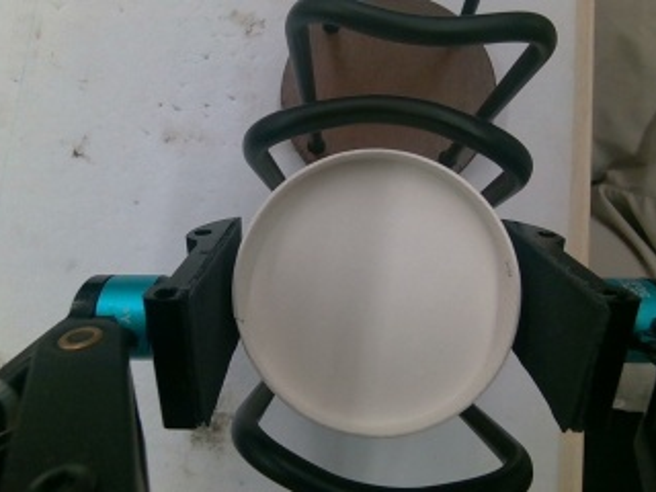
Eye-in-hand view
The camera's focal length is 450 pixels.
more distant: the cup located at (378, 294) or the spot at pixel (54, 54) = the spot at pixel (54, 54)
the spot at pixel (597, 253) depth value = 0.378m
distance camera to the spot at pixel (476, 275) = 0.085m
